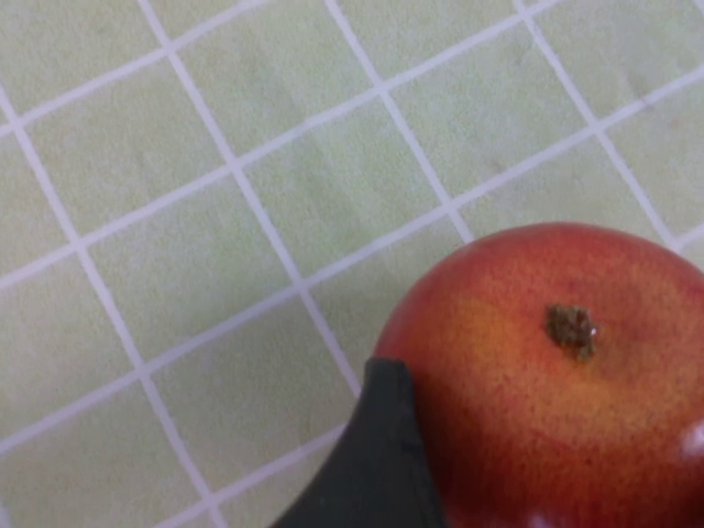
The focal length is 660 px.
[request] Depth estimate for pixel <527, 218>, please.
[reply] Around 0.195 m.
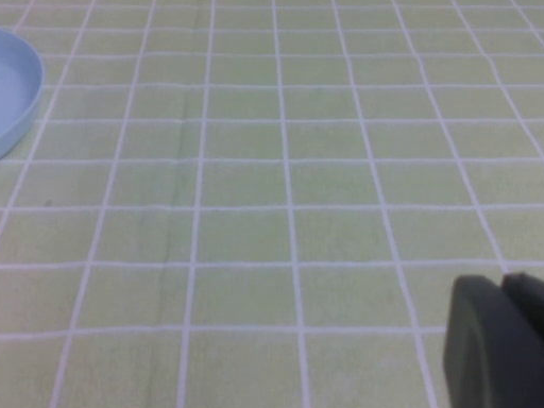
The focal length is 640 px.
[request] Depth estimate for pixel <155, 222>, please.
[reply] Around 0.330 m.
